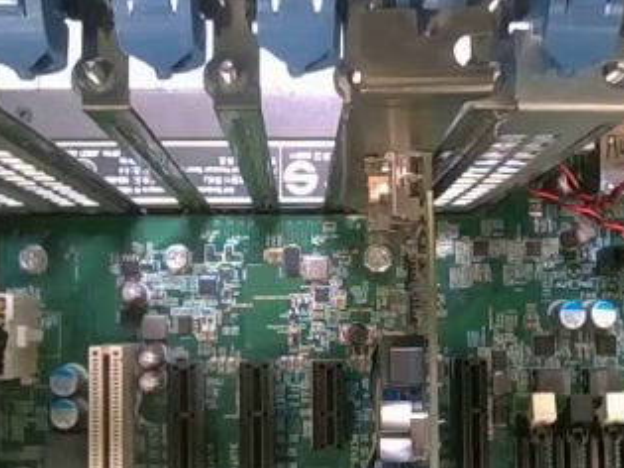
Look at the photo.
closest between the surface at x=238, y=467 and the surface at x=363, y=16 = surface at x=363, y=16
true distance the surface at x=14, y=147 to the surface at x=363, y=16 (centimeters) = 7.1
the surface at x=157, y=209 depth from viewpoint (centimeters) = 23.0
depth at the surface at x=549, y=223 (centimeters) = 23.3
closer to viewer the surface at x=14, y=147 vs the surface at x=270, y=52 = surface at x=270, y=52
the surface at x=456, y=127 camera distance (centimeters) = 14.0
